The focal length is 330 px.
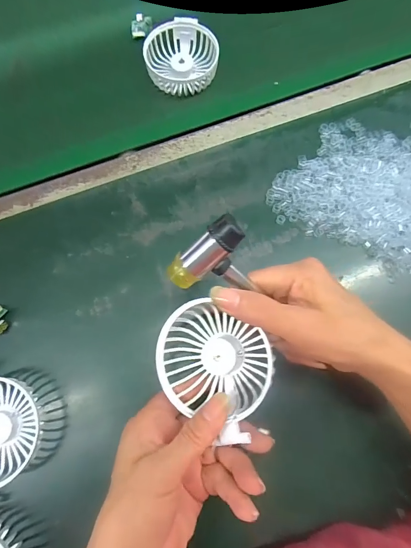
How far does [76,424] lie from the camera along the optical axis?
0.333 m

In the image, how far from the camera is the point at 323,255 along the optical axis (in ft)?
1.202

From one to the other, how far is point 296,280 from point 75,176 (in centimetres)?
28.3

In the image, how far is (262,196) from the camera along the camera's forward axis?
37.6 cm

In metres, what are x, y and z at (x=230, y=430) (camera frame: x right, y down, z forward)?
(0.018, 0.111, 0.236)

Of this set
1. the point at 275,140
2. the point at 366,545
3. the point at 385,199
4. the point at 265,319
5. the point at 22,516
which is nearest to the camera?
the point at 265,319

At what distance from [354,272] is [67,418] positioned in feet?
1.112

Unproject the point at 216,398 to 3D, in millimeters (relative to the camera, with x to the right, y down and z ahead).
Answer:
(8, 87, 234)

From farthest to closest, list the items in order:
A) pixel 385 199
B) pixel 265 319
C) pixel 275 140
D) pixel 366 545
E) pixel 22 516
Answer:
pixel 275 140 → pixel 385 199 → pixel 22 516 → pixel 366 545 → pixel 265 319

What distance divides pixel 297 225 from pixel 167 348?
20.0 centimetres

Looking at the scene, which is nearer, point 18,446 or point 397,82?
point 18,446

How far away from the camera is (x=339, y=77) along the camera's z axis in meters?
0.430

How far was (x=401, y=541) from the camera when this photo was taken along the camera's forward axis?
0.831 ft

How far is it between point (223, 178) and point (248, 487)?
29.6 cm

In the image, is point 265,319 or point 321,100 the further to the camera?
point 321,100

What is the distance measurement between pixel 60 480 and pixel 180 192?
313mm

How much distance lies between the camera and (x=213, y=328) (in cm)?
27.5

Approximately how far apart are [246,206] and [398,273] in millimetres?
179

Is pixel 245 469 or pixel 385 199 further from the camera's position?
pixel 385 199

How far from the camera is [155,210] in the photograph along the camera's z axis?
1.204 ft

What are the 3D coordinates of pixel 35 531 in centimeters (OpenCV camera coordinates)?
(-15.0, 22.7, 29.5)

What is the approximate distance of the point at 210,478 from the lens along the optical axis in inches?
9.23

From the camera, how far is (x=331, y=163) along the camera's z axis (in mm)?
375
